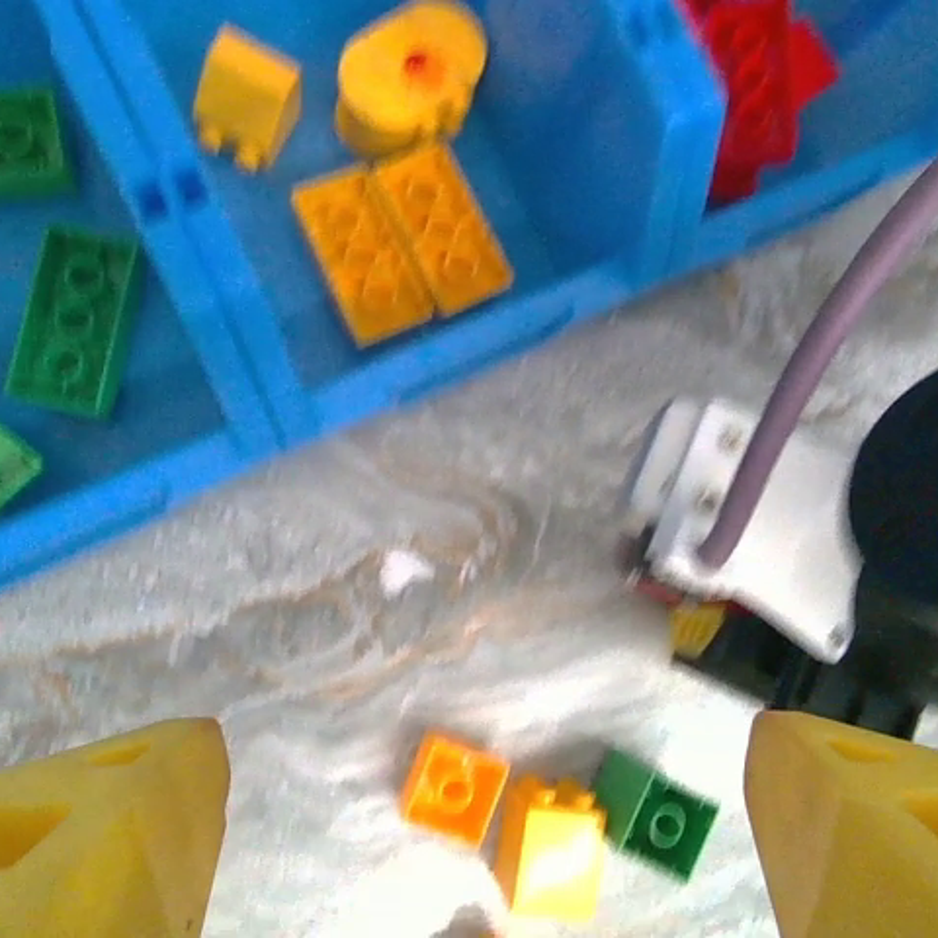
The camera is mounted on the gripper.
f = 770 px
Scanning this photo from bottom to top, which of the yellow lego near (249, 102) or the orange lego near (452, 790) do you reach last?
The yellow lego
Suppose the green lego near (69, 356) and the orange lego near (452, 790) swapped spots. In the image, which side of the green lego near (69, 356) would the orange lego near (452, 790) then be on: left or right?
Left
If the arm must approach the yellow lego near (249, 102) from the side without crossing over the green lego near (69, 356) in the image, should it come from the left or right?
Right
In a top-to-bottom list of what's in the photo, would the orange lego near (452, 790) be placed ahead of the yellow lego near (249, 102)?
No
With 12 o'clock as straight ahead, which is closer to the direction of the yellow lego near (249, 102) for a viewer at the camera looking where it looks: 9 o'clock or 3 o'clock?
9 o'clock
